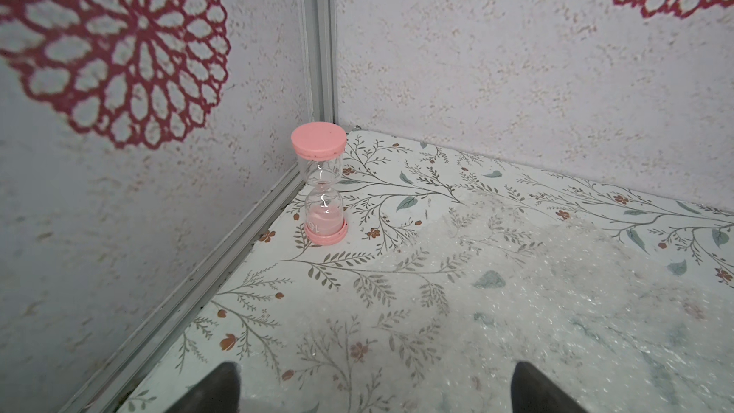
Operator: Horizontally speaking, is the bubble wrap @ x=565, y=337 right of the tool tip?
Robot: yes
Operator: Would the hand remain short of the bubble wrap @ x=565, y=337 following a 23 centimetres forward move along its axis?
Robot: no
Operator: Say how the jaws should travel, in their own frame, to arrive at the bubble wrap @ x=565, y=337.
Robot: right by 14.2 centimetres; down by 8.7 centimetres; forward by 9.1 centimetres
